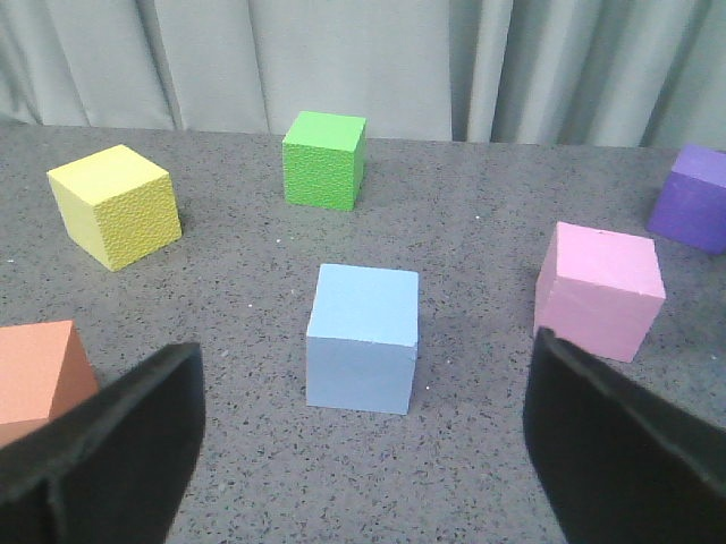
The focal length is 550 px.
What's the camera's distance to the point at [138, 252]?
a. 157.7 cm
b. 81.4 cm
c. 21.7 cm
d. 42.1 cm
d
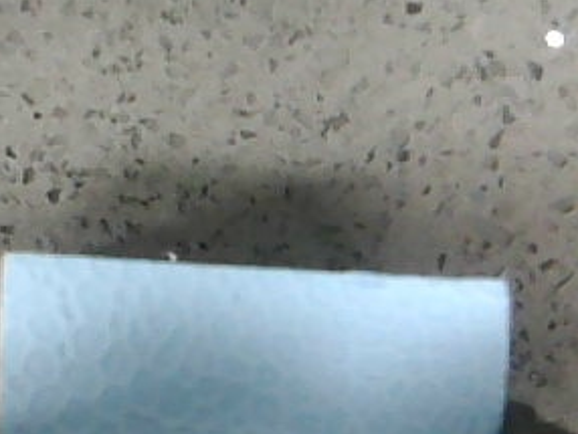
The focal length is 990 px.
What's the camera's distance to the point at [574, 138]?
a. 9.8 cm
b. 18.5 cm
b
